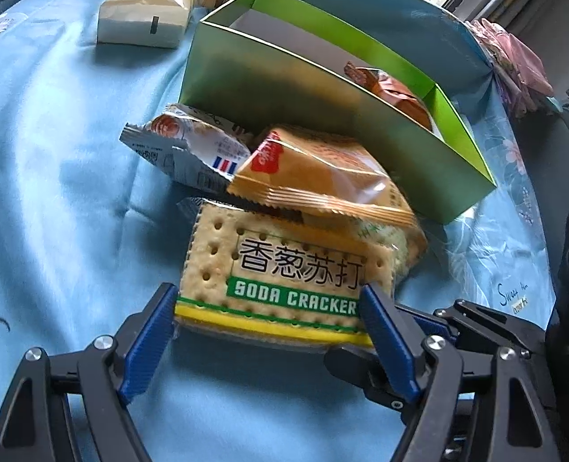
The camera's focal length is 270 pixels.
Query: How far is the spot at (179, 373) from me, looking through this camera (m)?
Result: Roughly 0.101 meters.
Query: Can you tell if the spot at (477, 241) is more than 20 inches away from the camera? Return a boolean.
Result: false
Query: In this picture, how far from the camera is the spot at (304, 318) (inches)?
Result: Looks like 4.4 inches.
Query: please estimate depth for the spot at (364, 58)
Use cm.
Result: I'd say 28.2 centimeters.
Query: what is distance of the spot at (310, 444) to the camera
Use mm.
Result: It's 104 millimeters away.
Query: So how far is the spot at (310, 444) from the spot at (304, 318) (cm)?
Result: About 6.9 centimeters apart.
